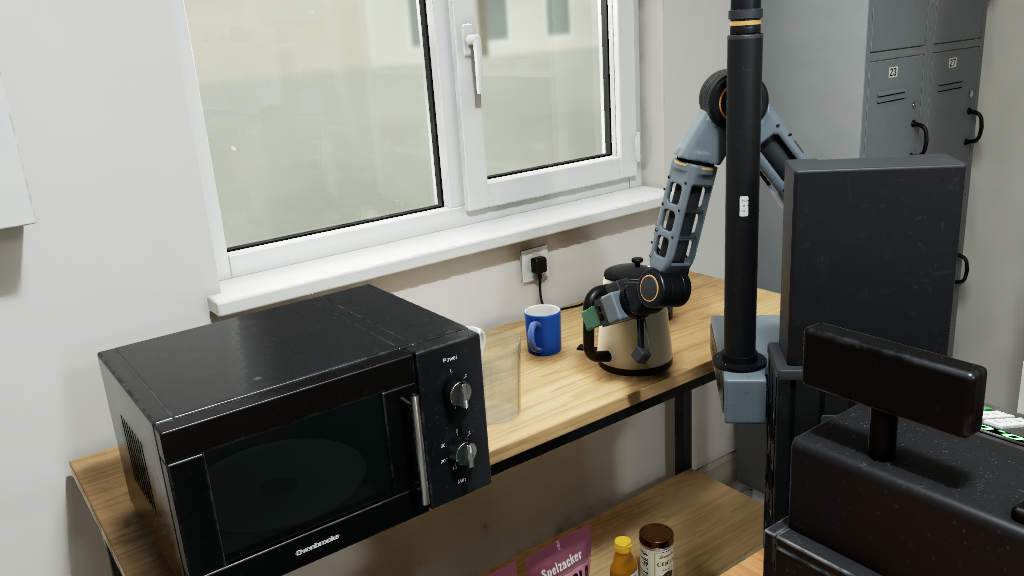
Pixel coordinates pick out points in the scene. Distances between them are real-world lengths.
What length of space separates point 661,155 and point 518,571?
3.818 feet

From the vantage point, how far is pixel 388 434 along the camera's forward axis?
1.187 metres

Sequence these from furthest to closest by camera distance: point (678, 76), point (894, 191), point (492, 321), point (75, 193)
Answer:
point (678, 76)
point (492, 321)
point (75, 193)
point (894, 191)

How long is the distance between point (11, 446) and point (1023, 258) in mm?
2685

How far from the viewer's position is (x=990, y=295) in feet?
8.741

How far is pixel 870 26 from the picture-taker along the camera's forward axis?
2086 millimetres

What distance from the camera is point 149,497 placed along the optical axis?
1172 millimetres

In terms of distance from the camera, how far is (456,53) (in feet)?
6.360

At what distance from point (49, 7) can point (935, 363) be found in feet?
4.634

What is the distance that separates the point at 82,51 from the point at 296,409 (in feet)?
2.606

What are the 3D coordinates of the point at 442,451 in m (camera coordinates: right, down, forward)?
(-0.103, 0.242, 1.250)

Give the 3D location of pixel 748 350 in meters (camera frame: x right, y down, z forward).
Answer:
(0.390, 0.103, 1.393)

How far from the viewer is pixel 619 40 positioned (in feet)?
7.283

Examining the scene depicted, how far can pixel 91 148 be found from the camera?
57.95 inches

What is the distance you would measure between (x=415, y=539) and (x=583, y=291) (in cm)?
76.3

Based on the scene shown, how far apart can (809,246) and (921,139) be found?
1.385 m

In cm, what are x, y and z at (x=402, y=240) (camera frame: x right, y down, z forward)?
(-25.7, -11.1, 197.7)

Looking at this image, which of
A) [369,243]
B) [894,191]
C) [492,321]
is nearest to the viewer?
[894,191]

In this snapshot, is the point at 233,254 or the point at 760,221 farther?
the point at 760,221

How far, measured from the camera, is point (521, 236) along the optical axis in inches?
78.87

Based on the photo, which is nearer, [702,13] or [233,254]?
[233,254]

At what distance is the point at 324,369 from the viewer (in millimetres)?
1144

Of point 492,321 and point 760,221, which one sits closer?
point 492,321
